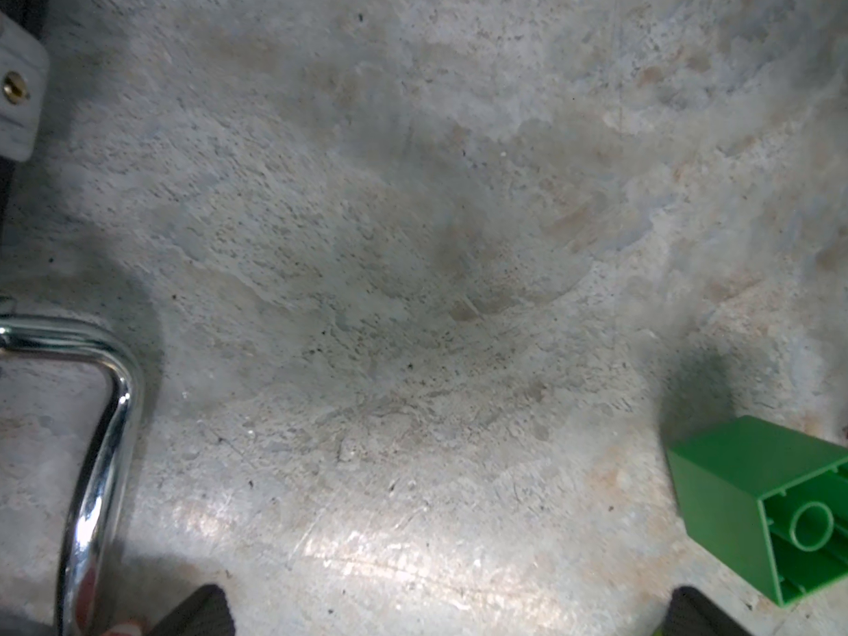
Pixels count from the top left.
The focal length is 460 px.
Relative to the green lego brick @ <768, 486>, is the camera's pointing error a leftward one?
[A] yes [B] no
A
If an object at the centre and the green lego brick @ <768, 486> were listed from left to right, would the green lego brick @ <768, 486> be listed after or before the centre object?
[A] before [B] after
B
